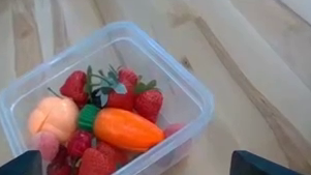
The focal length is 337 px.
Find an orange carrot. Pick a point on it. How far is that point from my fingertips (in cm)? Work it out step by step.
Where the fingertips would meet: pixel (147, 165), depth: about 10.9 cm
Orange carrot: pixel (126, 127), depth: about 31.9 cm
Forward = object depth - fingertip depth = 31.9 - 10.9 = 21.0 cm
Right of the fingertips: about 0.0 cm
Down from the fingertips: about 0.0 cm
Straight-line distance = sqrt(forward^2 + right^2 + down^2) = sqrt(21.0^2 + 0.0^2 + 0.0^2) = 21.0 cm
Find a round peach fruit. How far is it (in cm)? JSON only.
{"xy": [52, 117], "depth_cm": 34.1}
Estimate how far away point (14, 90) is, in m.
0.352
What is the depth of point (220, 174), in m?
0.302
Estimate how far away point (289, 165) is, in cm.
29.0
